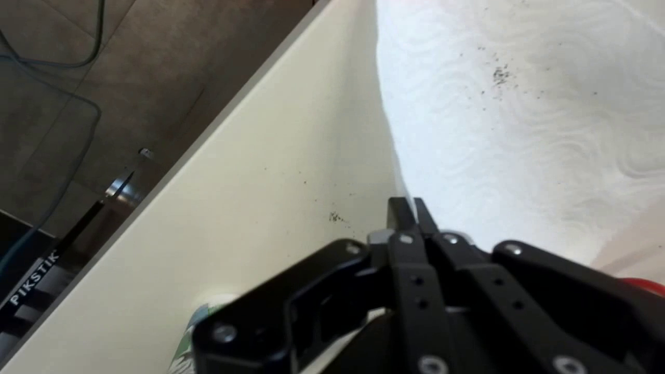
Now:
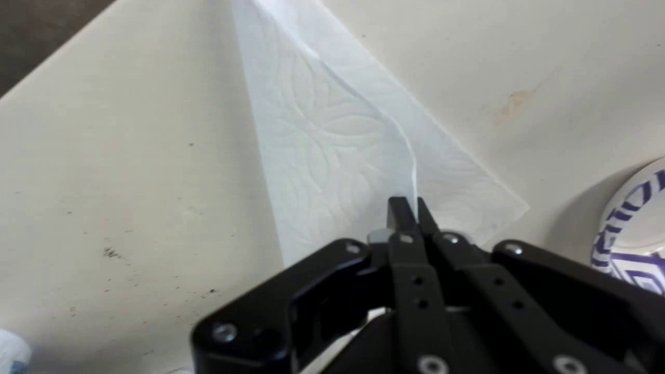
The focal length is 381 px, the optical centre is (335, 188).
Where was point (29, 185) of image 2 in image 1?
[275, 162]
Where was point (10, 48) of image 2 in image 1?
[130, 76]
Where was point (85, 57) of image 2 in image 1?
[332, 30]
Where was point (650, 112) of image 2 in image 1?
out of view
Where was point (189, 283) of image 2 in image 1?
hidden
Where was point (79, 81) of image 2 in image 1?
[325, 55]
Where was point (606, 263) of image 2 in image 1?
out of view
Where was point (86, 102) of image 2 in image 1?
[329, 74]
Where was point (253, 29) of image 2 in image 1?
out of view
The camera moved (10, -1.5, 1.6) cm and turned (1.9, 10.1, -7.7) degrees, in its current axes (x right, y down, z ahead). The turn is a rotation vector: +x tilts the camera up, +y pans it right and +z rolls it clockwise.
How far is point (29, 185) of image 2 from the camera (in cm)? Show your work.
In image 1: (275, 162)
Lens distortion: small
Without the rotation = (275, 162) rotated by (-1.9, -10.1, 7.7) degrees = (207, 161)
Shift in x = 207 − 29 = 178 px
Pixels from centre = 207 − 335 = -128 px
Depth = (focal length × move right − pixels from centre × move ahead) / shift = (381 × 10 − (-128) × 1.6) / 178 = (3810 − (-204.8)) / 178 = 4014.8 / 178 = 22.6 cm
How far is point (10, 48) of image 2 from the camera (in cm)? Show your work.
In image 1: (130, 76)
Lens distortion: small
Without the rotation = (130, 76) rotated by (-1.9, -10.1, 7.7) degrees = (55, 43)
Shift in x = 55 − 10 = 45 px
Pixels from centre = 55 − 335 = -280 px
Depth = (focal length × move right − pixels from centre × move ahead) / shift = (381 × 10 − (-280) × 1.6) / 45 = (3810 − (-448)) / 45 = 4258 / 45 = 94.6 cm
